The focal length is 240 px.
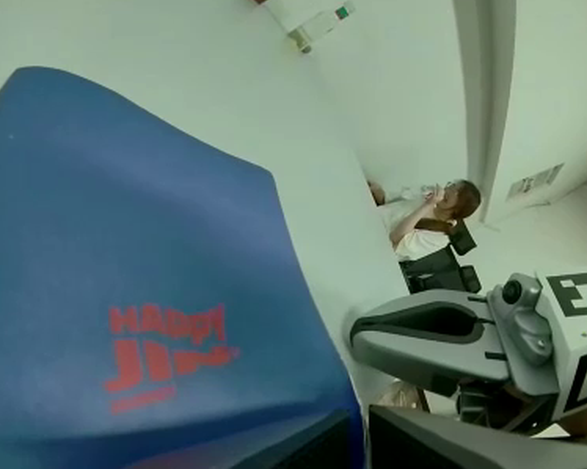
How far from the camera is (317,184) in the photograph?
0.281 meters

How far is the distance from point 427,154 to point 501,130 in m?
0.472

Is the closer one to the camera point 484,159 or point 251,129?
point 251,129

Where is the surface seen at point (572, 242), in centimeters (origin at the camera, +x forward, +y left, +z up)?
(163.9, -318.3, 13.5)

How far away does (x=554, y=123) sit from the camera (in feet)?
2.991

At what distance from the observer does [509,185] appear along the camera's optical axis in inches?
61.91

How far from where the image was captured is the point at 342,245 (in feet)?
0.855

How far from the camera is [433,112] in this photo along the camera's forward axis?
1078 millimetres

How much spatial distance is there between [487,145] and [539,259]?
182.3 cm

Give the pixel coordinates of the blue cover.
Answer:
[93,279]

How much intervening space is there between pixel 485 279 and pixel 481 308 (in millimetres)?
2942

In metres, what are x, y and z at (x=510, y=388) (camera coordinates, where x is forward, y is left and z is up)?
(0.076, -0.117, -0.081)

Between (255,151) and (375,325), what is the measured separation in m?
0.163

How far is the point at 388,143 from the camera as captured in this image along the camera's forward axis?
125.6cm

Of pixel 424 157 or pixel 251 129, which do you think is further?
pixel 424 157

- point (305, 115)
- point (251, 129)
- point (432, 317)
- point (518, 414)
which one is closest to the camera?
point (518, 414)

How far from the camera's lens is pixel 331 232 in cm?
25.3

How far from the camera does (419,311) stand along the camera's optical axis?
0.145 m
